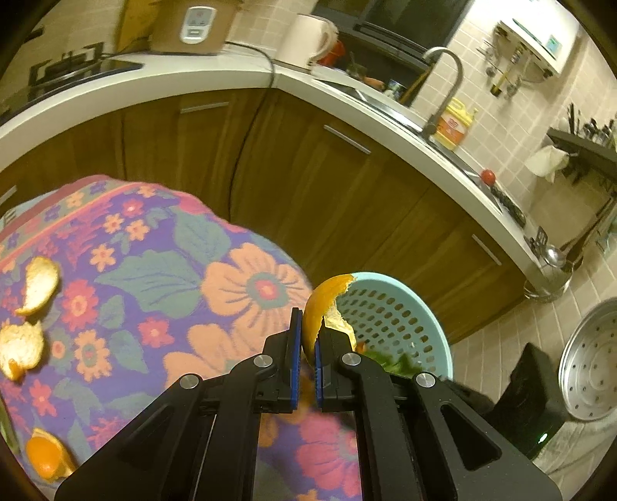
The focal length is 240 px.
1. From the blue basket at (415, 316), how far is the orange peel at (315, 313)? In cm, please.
36.7
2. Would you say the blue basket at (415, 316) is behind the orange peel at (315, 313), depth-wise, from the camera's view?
Yes.
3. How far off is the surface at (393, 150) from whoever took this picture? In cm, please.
52.2
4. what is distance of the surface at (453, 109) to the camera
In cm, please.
70.9
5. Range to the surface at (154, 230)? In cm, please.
21.0
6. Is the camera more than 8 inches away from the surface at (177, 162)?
Yes.
